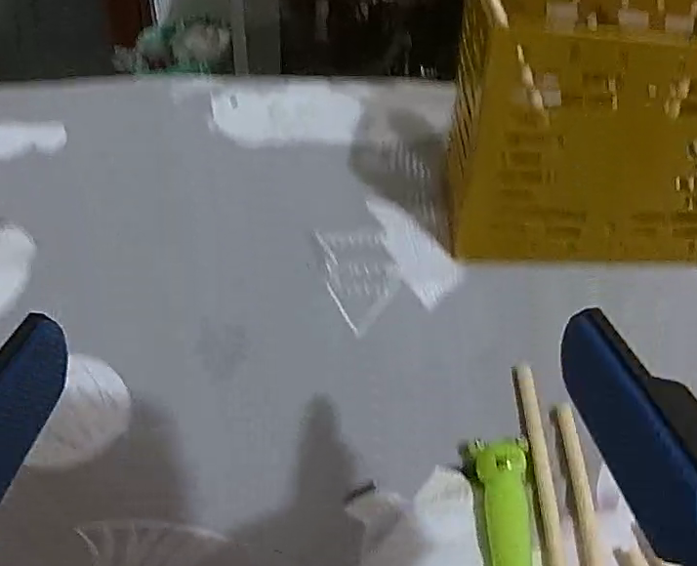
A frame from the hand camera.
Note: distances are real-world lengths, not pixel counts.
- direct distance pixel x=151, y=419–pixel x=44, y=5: 59.6 inches
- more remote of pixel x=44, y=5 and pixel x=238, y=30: Pixel x=44, y=5
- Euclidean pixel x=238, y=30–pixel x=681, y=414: 40.0 inches
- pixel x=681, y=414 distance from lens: 3.1 inches
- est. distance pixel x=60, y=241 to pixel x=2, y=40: 57.9 inches
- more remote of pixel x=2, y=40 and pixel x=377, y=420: Pixel x=2, y=40
